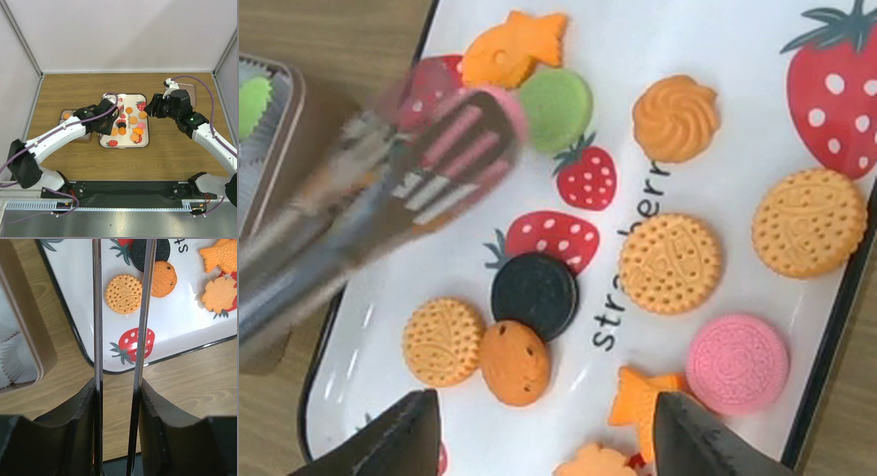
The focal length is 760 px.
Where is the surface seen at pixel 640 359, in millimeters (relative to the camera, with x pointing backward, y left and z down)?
(-350, -39, 58)

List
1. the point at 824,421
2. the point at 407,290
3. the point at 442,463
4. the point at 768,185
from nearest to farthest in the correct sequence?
the point at 824,421, the point at 768,185, the point at 442,463, the point at 407,290

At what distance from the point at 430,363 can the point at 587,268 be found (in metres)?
0.096

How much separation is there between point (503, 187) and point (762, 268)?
14.5cm

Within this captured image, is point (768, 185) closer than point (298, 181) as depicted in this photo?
Yes

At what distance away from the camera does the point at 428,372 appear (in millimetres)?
388

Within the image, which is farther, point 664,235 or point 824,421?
point 664,235

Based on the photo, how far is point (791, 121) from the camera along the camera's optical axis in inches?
13.60

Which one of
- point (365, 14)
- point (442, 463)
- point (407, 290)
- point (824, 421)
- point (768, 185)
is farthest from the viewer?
point (365, 14)

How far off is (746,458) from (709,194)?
258mm

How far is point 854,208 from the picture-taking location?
0.305 m

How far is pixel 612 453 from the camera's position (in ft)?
1.083

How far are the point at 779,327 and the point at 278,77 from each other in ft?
1.095

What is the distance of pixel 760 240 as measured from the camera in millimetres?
328

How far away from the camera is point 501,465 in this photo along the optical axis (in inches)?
14.50

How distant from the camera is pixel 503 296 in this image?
0.379 m

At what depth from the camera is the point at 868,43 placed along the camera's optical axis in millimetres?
338

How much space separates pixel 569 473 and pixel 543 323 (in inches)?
2.90

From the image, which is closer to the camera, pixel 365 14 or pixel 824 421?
pixel 824 421

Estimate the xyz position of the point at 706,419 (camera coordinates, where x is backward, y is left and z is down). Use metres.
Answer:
(-0.126, -0.025, 0.031)

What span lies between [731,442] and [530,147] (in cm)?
29.9

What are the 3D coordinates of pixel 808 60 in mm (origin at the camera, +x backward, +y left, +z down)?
(-349, -112, -78)

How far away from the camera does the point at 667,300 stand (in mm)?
342
